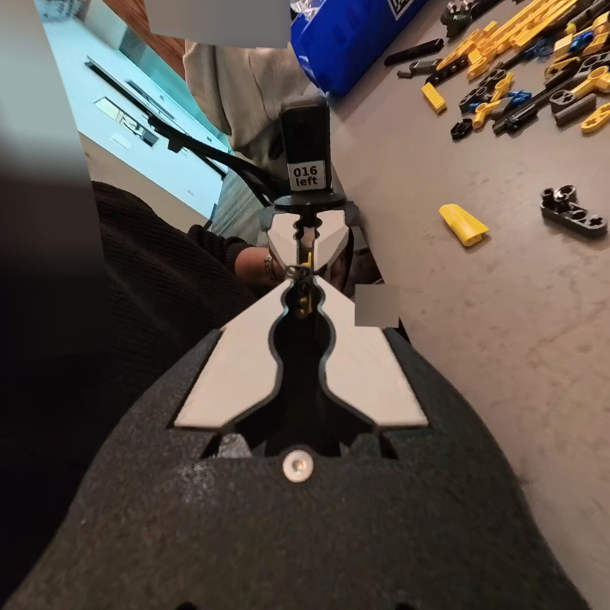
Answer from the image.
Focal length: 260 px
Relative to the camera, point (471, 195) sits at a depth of 17.9 centimetres.
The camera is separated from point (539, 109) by 17.0 centimetres.
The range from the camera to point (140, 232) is 30.4 centimetres.
